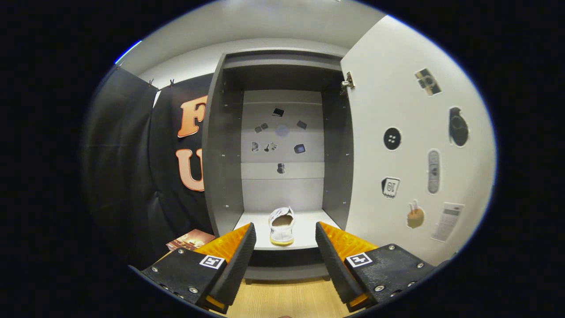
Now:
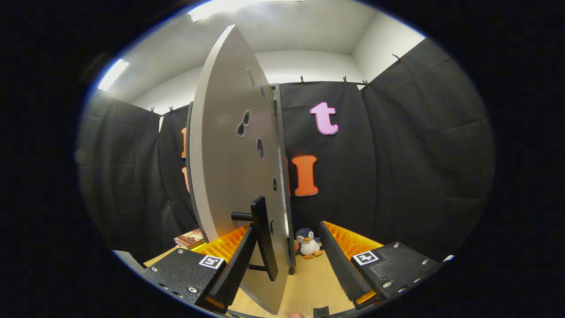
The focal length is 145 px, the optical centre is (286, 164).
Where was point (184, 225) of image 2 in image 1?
[175, 223]
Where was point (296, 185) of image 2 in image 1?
hidden
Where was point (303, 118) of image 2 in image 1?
hidden
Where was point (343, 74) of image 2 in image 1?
hidden
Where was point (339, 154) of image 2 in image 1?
hidden
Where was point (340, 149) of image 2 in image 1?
hidden
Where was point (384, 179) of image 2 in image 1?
hidden
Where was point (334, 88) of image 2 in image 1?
hidden
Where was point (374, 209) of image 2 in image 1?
hidden
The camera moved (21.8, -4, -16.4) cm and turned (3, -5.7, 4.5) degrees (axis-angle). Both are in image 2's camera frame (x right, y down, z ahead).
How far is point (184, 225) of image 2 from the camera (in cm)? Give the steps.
Same point in image 1: (175, 223)
Lens distortion: too large to triangulate
Estimated depth ~ 89.8 cm
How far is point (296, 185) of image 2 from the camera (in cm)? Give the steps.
Same point in image 1: hidden, so can't triangulate
Estimated depth ~ 93.9 cm
